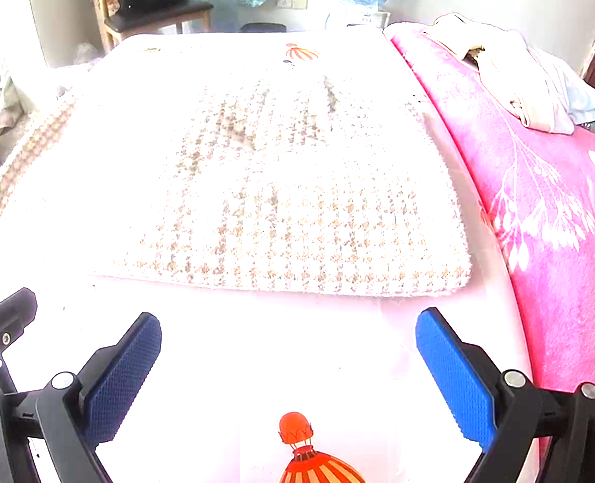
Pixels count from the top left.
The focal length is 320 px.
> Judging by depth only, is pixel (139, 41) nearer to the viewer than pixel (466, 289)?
Nope.
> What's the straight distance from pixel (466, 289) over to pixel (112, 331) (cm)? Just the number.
28.7
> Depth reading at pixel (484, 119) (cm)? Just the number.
36.4
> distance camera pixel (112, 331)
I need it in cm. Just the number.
20.6
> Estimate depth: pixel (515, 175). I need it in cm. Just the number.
30.7
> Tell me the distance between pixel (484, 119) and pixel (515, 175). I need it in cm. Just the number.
10.9
